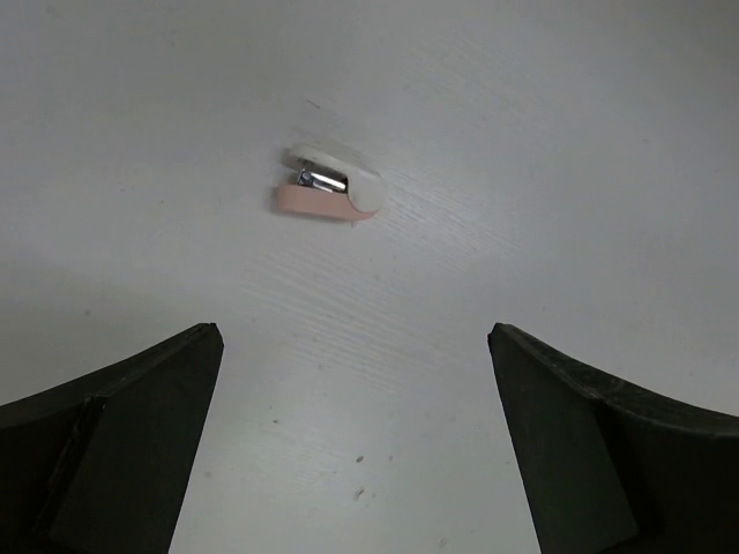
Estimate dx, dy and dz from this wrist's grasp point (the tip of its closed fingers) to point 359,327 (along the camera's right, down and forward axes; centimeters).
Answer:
(-0.3, 1.4, 17.0)

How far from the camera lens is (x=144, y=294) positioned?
0.277 meters

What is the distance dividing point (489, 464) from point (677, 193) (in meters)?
0.282

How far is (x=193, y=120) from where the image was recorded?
27.2cm

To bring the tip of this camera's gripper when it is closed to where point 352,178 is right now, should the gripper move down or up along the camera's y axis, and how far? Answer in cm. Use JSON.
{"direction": "up", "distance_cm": 8.1}

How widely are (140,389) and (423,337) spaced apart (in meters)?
0.253

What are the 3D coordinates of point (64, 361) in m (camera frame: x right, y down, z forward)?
(-0.186, 0.047, 0.269)

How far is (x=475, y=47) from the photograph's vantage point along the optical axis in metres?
0.319

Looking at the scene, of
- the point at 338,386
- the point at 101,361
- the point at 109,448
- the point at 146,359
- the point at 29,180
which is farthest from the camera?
the point at 338,386

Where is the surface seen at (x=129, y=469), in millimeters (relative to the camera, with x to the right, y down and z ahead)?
(-52, 39, 95)

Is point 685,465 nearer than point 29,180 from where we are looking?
Yes

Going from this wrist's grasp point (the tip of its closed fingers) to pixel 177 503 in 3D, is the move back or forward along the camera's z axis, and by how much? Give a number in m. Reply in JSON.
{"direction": "back", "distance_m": 0.031}

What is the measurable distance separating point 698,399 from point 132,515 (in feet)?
1.616

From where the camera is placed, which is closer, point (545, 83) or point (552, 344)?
point (545, 83)

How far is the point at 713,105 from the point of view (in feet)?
1.267

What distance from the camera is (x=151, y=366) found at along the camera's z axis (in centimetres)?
10.4

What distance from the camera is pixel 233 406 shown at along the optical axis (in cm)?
30.1

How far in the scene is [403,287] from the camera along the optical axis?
12.81 inches

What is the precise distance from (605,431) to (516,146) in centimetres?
29.7

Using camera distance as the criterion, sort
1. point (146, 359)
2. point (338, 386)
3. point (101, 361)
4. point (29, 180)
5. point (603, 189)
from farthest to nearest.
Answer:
1. point (603, 189)
2. point (338, 386)
3. point (101, 361)
4. point (29, 180)
5. point (146, 359)

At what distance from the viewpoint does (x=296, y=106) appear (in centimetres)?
28.9

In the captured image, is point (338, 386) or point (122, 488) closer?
point (122, 488)

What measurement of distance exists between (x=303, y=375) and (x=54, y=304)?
0.156 meters

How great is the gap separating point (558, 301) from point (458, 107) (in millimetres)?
172

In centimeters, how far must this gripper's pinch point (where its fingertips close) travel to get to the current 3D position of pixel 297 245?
16.2

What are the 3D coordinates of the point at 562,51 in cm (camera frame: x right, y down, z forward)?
(14.4, -17.6, 33.9)

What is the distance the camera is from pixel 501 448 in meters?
0.368
